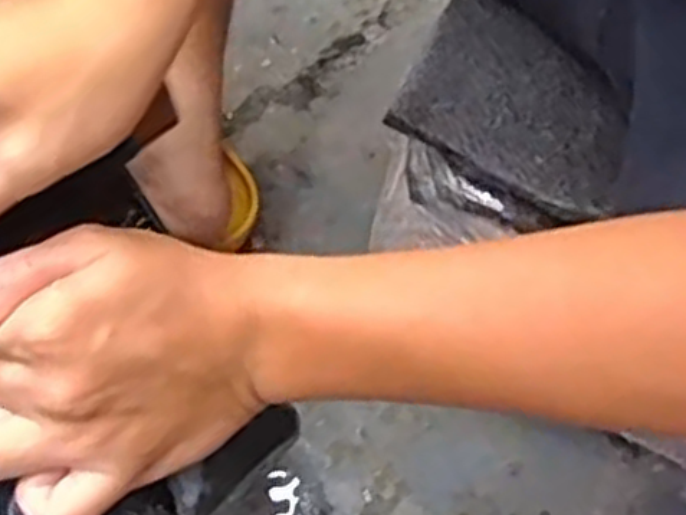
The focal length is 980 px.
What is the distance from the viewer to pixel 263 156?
695mm

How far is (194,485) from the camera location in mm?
368

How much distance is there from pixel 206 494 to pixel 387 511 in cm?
24.8

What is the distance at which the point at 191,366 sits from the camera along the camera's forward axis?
0.335 meters

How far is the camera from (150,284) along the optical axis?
32.8 cm

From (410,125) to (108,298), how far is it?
0.191 metres

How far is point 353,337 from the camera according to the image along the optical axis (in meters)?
0.332

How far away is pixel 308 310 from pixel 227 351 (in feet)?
0.107

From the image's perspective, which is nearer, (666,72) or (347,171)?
(666,72)

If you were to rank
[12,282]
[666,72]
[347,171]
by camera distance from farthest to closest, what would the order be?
[347,171]
[666,72]
[12,282]

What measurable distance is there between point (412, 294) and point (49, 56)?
139 millimetres

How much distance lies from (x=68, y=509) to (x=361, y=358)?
111 millimetres

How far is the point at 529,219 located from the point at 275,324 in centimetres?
17.3

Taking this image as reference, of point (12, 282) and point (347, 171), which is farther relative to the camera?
point (347, 171)

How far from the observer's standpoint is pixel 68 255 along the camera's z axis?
32.7cm

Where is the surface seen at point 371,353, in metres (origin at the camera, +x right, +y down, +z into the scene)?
(0.008, 0.032, 0.331)

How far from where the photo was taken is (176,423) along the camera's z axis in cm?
33.9

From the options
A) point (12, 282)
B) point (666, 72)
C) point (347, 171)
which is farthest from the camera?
point (347, 171)

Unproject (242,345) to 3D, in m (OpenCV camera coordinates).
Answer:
(-0.036, 0.031, 0.341)

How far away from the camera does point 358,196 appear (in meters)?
0.690

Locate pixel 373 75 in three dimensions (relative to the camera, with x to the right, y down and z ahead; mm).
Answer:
(19, -134, 734)

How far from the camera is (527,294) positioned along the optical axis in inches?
12.27
